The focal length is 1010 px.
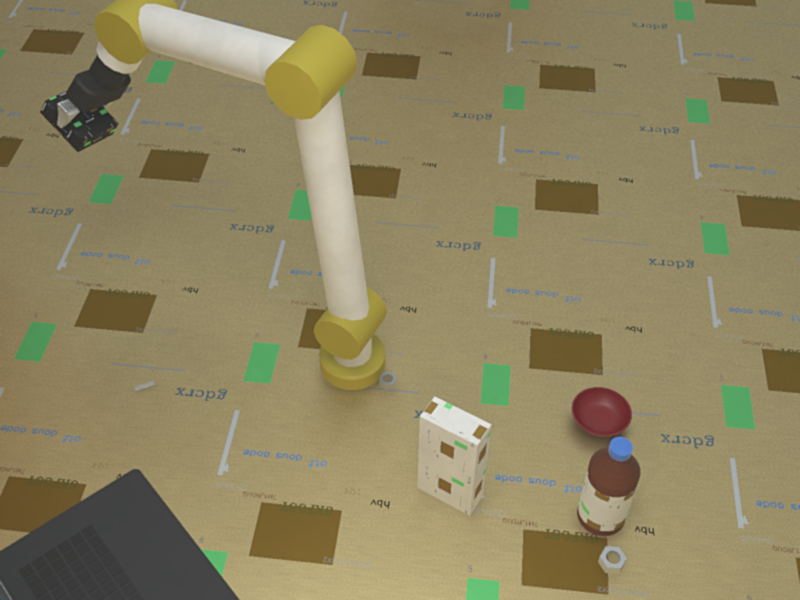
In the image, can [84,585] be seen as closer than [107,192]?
Yes

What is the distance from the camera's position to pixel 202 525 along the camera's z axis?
145.4 centimetres

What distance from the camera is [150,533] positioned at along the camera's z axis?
1.432 m

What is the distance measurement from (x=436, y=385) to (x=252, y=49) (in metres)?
0.626

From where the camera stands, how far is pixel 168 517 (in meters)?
1.449

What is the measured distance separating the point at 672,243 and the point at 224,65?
0.926m

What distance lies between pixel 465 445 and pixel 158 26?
2.281ft

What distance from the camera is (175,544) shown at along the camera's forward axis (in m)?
1.420

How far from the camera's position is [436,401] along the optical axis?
1.379 meters

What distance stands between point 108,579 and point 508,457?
600mm

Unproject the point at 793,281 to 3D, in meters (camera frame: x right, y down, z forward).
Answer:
(0.693, -0.033, 1.783)

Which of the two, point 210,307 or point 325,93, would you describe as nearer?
point 325,93

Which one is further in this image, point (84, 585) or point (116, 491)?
point (116, 491)

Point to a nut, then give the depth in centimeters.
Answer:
(615, 554), 141.7 centimeters

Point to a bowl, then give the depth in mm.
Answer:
[601, 411], 1587 mm

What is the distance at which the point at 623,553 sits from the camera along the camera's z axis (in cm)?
140.9

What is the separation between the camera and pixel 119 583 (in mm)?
1379

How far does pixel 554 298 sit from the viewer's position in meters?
1.753

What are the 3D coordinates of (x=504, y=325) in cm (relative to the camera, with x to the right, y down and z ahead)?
(17.7, 4.3, 171.1)
